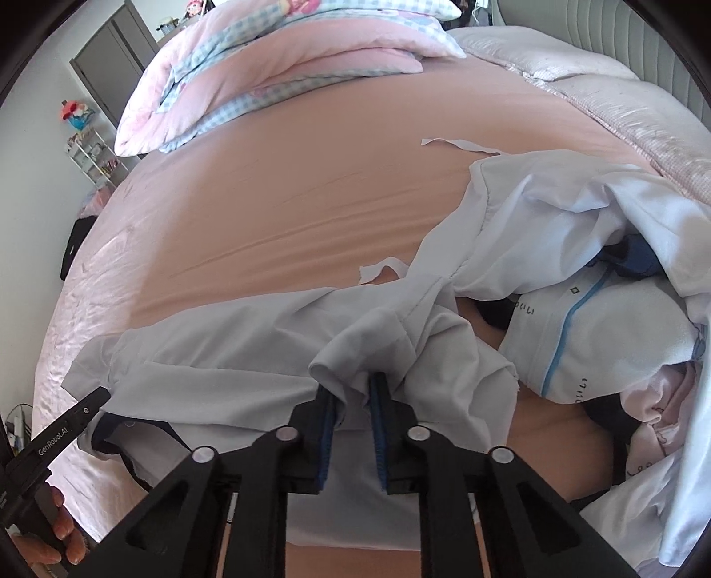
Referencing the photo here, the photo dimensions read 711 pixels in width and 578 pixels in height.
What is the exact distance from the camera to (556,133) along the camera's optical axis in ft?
0.738

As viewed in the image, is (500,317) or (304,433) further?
(500,317)

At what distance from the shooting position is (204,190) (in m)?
0.363

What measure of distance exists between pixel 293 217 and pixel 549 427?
269 millimetres

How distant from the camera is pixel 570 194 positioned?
0.314 ft

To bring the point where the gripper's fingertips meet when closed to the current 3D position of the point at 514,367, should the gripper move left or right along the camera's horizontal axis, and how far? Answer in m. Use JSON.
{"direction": "right", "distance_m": 0.078}

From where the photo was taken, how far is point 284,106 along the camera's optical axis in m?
0.477

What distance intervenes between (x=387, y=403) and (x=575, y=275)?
11.4 centimetres

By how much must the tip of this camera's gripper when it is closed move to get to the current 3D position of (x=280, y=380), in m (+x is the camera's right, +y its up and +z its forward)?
(-0.040, -0.002, 0.007)

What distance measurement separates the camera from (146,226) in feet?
1.297

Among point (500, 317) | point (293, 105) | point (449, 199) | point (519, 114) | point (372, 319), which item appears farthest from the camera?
point (293, 105)

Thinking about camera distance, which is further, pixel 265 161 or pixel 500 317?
pixel 265 161

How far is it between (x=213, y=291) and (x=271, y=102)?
56.9 cm

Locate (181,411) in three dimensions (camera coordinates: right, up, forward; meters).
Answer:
(-0.111, -0.067, 0.139)

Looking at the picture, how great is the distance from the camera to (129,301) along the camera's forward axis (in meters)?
0.292

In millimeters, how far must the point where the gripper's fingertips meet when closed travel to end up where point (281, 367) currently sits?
44

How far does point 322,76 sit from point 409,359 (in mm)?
642

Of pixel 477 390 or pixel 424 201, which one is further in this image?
pixel 424 201

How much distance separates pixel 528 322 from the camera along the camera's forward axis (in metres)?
0.115

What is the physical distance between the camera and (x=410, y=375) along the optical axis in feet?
0.395

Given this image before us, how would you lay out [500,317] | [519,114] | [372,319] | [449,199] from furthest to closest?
1. [519,114]
2. [449,199]
3. [500,317]
4. [372,319]

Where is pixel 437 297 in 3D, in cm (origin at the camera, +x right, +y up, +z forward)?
(4.1, 0.5, 13.1)

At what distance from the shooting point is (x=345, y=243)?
8.48 inches

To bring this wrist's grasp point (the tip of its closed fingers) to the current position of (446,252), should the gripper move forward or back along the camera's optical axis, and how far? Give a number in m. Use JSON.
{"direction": "forward", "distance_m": 0.035}

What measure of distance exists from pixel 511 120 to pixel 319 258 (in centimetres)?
31.6

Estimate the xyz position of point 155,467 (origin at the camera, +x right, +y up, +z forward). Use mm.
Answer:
(-169, -136, 154)

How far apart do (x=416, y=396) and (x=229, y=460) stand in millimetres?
83
